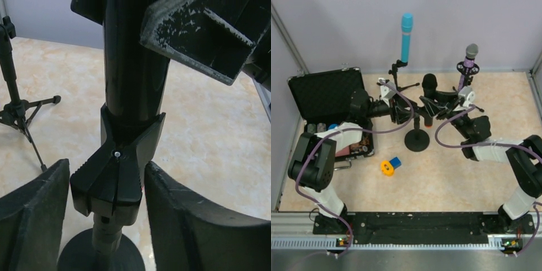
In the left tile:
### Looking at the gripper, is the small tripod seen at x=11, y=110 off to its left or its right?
Left

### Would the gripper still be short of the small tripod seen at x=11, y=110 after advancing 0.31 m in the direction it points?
No

